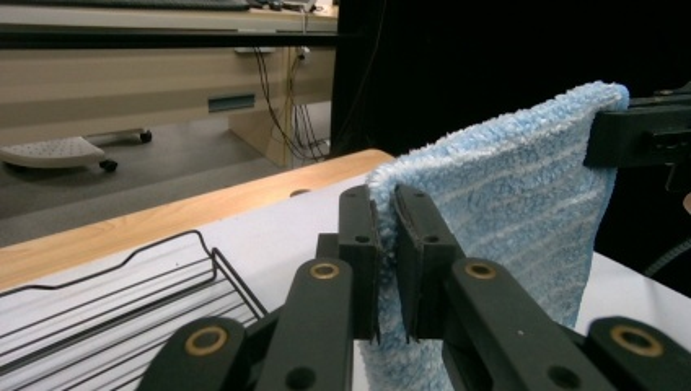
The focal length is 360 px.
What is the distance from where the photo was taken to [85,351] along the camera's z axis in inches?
11.35

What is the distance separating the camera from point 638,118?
14.2 centimetres

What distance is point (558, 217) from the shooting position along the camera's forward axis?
151 mm

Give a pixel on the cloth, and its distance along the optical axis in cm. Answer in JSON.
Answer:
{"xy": [504, 202], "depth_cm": 13.1}

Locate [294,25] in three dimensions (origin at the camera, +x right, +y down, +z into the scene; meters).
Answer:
(-0.225, -0.739, 1.526)

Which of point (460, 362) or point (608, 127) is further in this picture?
point (608, 127)

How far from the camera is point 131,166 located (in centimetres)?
168.6

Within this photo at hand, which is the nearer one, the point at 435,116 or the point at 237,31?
the point at 237,31

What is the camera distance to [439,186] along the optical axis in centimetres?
11.3

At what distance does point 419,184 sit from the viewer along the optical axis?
0.11m

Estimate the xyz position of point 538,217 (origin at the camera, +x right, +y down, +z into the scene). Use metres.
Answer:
(0.079, 0.009, 0.145)

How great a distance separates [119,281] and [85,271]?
0.04 m

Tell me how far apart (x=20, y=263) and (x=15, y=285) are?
0.04m

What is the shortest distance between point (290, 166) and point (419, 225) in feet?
5.98

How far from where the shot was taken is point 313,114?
1909 mm

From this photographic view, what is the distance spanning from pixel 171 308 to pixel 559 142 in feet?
1.12

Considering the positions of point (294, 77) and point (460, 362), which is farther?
point (294, 77)

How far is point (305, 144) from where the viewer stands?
6.416ft
